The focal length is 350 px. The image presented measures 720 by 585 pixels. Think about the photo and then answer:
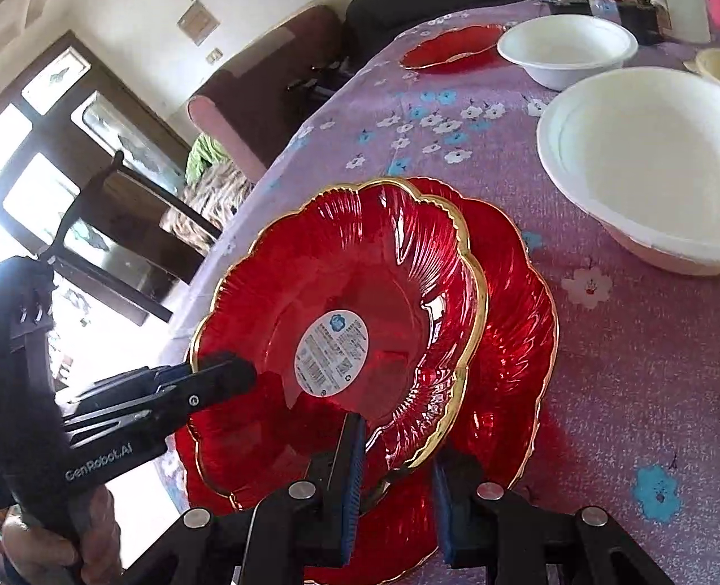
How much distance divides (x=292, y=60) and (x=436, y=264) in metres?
1.628

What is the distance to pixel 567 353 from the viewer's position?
0.131 m

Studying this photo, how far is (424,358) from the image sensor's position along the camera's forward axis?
0.413 feet

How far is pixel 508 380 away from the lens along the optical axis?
3.95 inches

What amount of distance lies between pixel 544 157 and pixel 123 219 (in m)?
1.030

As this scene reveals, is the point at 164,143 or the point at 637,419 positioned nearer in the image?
the point at 637,419

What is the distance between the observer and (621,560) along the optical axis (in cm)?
3.9

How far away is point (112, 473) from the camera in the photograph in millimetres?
88

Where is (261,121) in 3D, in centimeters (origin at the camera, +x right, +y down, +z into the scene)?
(-42.0, -72.3, 129.0)

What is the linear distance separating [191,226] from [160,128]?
1.662 m

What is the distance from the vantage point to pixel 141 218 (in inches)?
33.50

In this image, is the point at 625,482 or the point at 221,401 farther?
the point at 221,401

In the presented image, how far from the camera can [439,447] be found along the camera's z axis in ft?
0.289

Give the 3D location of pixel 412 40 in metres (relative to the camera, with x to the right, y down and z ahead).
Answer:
(0.085, -0.487, 0.532)

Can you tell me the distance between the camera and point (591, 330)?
0.427 feet

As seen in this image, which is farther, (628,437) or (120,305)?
(120,305)

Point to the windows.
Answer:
(28, 181)

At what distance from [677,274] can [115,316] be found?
387.7 cm
